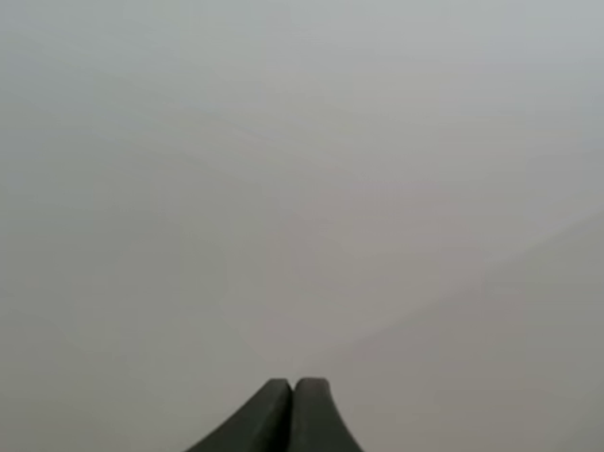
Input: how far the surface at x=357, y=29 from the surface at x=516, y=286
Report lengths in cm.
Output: 22.8 cm.
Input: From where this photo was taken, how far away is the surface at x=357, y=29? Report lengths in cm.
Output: 34.2 cm.
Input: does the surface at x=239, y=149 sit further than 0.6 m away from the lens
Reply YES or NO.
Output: NO.
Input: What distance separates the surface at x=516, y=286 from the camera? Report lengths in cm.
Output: 40.0 cm.
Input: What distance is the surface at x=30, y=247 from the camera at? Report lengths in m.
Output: 0.403 m.
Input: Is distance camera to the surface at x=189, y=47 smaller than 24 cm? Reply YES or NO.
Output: NO.
